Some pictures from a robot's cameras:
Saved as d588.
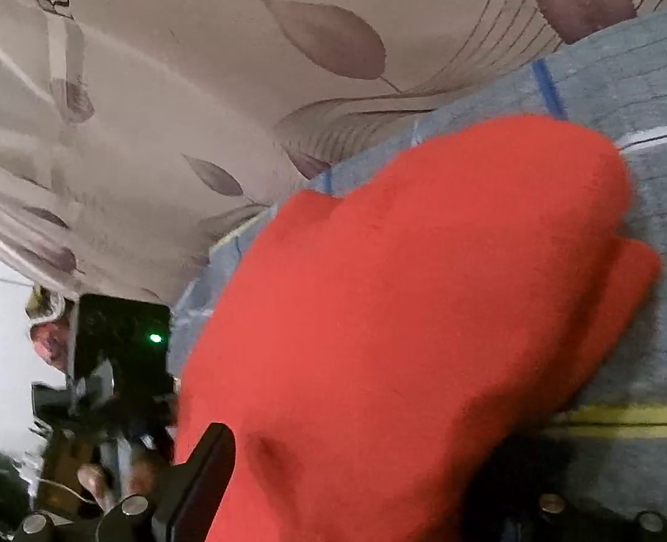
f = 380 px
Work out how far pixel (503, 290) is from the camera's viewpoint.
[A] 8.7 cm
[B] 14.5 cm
[A]
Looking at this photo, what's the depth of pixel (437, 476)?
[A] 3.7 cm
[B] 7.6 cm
[B]
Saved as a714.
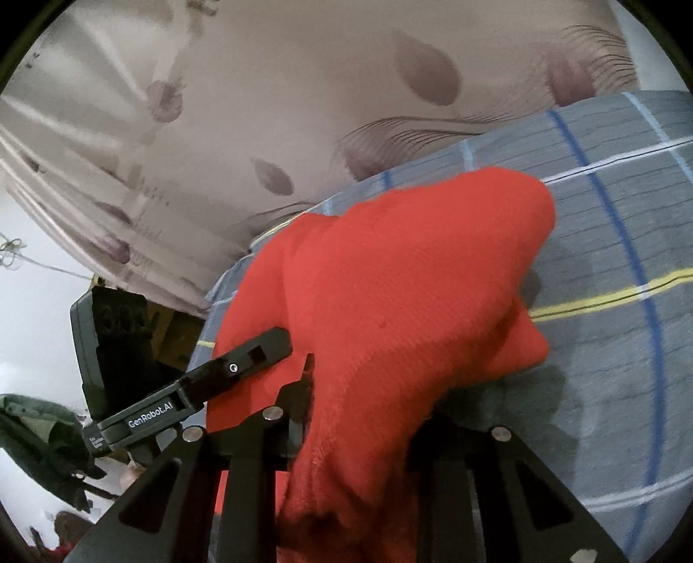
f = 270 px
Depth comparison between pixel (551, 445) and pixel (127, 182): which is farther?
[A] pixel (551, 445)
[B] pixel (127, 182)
[B]
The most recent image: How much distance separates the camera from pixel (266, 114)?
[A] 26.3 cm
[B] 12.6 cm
[A]
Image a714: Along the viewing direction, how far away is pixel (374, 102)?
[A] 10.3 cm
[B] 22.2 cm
[B]
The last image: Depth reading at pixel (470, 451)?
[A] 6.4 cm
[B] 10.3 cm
[A]
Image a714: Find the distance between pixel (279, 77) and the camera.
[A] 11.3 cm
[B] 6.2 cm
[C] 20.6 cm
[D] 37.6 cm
[C]
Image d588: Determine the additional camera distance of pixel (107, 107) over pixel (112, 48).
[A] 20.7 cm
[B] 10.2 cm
[B]
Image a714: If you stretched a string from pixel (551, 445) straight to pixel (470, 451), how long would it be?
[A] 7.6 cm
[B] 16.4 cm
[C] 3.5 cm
[A]
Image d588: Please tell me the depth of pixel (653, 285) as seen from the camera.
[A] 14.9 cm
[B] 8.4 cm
[B]
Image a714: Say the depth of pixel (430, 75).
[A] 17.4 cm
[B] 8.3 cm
[A]
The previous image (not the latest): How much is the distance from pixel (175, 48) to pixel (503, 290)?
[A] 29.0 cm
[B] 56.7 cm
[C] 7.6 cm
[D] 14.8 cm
[A]
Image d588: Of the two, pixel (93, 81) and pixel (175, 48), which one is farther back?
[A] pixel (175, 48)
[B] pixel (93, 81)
[B]
